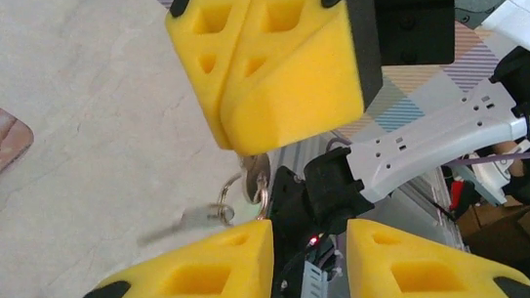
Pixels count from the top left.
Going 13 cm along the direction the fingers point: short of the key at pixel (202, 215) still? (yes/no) Yes.
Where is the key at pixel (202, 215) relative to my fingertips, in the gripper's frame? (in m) Left: 0.124 m, down: 0.255 m and forward: 0.276 m.
